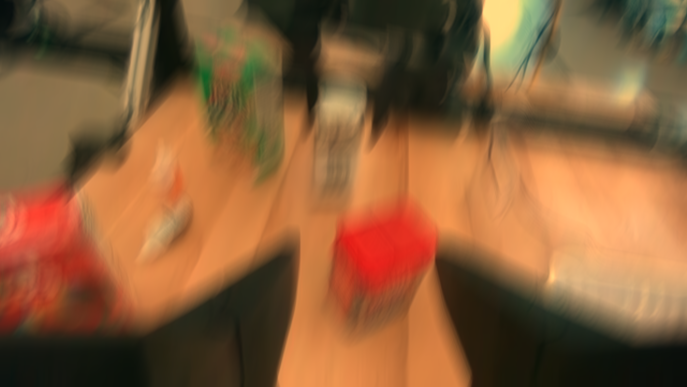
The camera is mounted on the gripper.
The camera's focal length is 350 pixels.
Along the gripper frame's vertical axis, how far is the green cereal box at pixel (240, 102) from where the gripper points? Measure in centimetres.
2.3 up

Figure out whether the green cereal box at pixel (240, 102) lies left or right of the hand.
left

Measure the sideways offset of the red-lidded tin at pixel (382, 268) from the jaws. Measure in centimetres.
1.6 to the right

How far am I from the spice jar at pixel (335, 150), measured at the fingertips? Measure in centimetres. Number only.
21.8

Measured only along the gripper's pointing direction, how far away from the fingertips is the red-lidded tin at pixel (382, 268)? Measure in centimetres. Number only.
9.4

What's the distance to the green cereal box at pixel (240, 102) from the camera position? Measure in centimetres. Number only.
32.1

